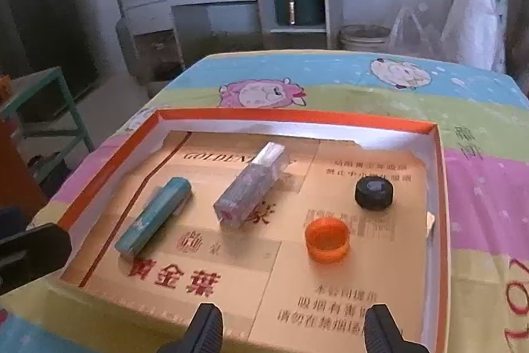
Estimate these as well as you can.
Question: Should someone behind the camera, looking the same way, grab the round black cap seen at (373,194) with their right or left hand if they want to reach across their body?
Answer: left

Question: If the round black cap seen at (373,194) were pushed directly toward the centre of the photo, which way would it move in the image, left or right?
Answer: left

